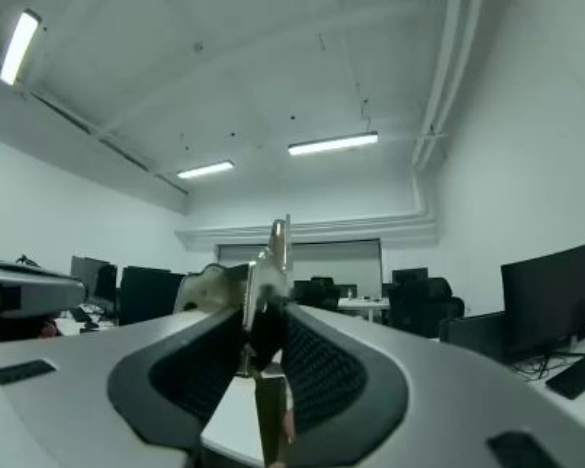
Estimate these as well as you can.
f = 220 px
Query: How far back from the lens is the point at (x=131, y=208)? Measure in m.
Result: Approximately 3.648 meters.
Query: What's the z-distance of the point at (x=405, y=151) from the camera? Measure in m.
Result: Approximately 3.610 meters.
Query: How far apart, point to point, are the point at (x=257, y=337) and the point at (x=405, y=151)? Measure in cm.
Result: Approximately 435.2 centimeters.
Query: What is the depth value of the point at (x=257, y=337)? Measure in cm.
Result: Approximately 10.3 centimeters.
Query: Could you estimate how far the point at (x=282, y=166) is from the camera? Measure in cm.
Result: Approximately 430.7 centimeters.
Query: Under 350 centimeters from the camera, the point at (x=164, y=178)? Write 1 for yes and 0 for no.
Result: 0
